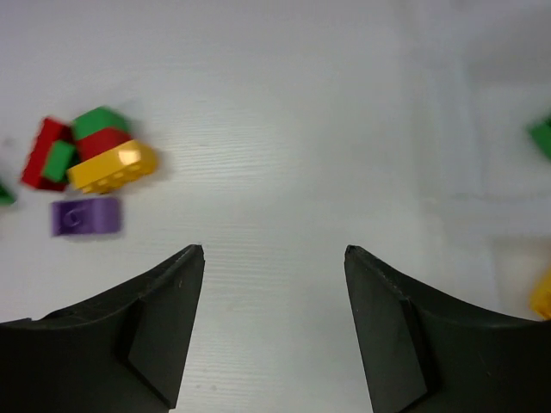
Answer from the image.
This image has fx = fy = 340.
### Relative to the green brick at (100, 118), is steering to the left a move toward or away from it?
toward

### Which half of the photo, left or right, would you crop off to keep the purple brick at (96, 215)?
right

### Which way should the wrist camera pan, right or left, to push the green brick at (100, 118) out of the image soonest?
right

